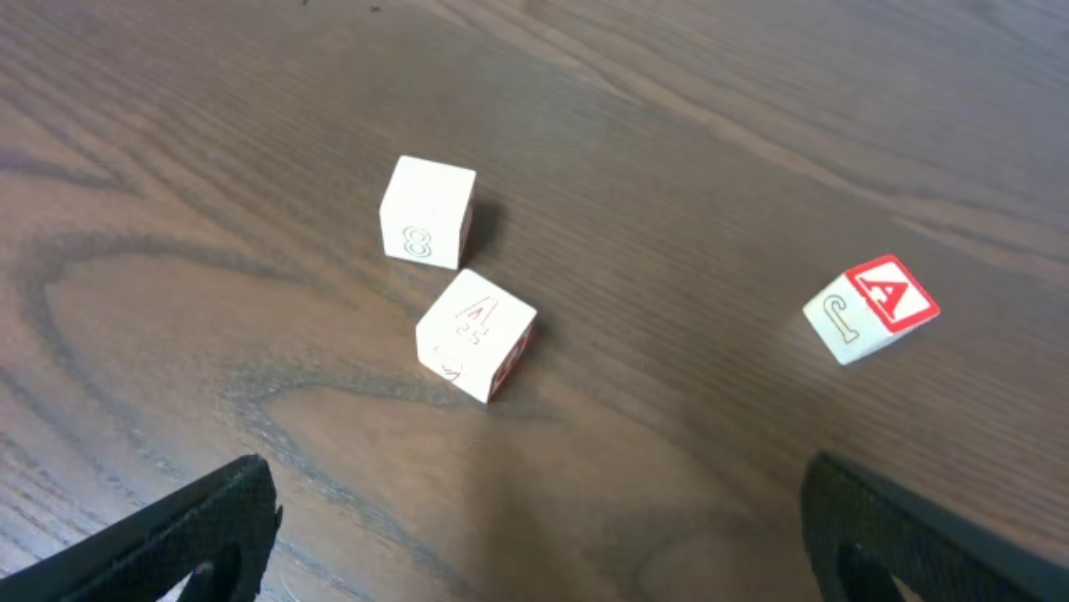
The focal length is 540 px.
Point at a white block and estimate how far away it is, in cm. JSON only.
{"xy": [473, 328], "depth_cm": 17.5}
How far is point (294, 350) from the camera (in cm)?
19.6
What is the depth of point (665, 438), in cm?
19.9
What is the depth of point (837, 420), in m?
0.212
